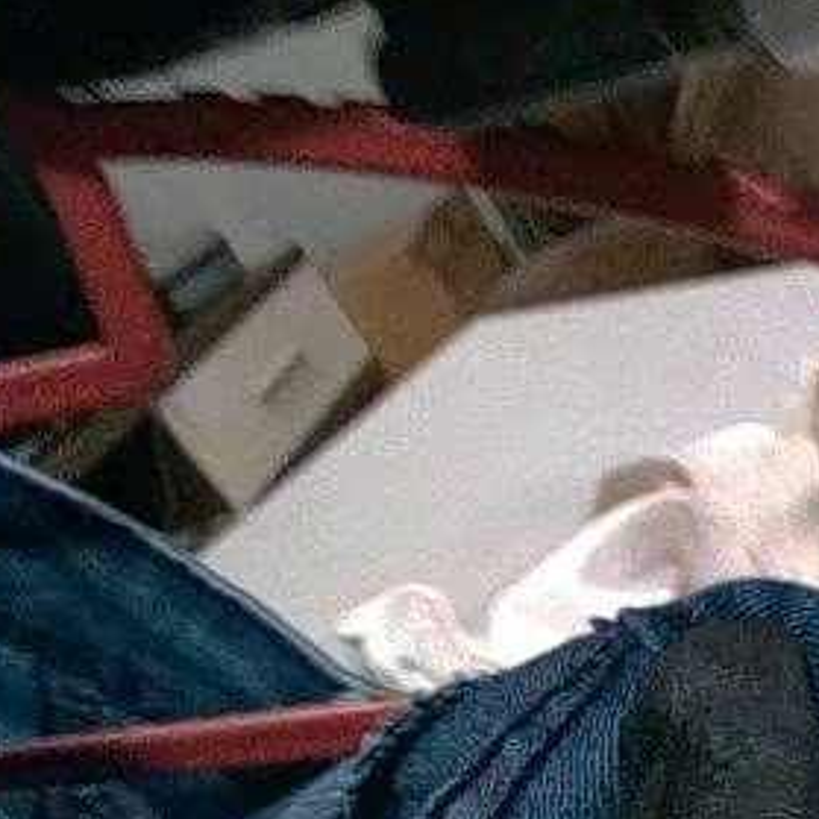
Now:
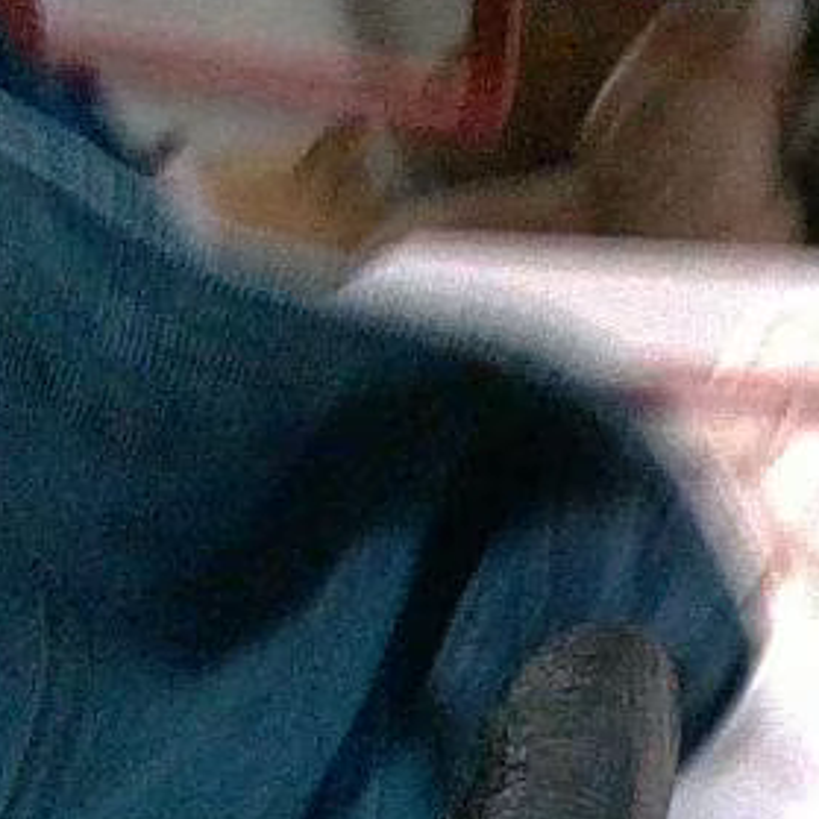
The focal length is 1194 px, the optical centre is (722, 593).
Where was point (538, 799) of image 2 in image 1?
on the gripper
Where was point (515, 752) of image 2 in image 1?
on the gripper
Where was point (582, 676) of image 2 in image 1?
on the gripper
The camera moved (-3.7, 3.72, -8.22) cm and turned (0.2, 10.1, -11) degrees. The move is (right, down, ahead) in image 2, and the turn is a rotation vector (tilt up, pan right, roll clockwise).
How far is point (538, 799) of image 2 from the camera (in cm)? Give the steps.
Same point in image 1: it moves with the camera, so can't triangulate
Depth by eye ≈ 6.9 cm
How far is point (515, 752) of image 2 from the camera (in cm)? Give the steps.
Same point in image 1: it moves with the camera, so can't triangulate
Depth by eye ≈ 7.2 cm
